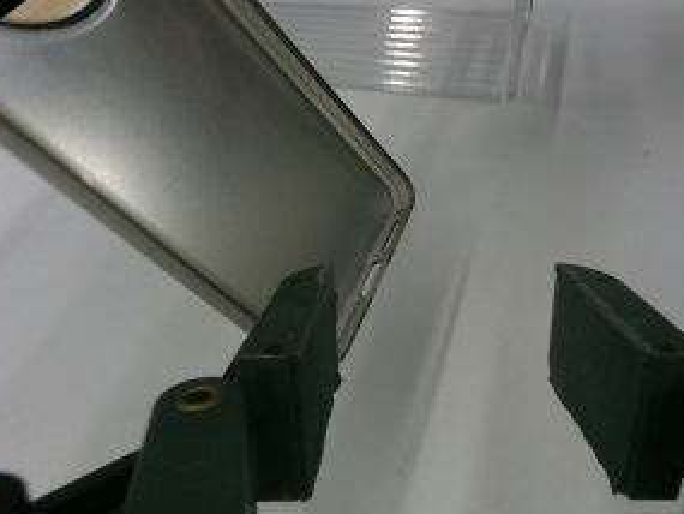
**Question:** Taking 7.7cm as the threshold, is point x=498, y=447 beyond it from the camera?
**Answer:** yes

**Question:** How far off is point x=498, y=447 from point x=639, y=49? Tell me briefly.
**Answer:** Roughly 29.4cm.

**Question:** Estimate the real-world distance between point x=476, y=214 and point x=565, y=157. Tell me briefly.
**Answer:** I get 6.8cm.

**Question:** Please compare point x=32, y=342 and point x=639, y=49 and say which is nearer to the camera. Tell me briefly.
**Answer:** Should be point x=32, y=342.

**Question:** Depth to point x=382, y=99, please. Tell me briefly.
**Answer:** Approximately 32.9cm.

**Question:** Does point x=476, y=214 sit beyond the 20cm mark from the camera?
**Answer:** yes

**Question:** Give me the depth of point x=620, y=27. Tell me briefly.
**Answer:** Approximately 35.1cm.

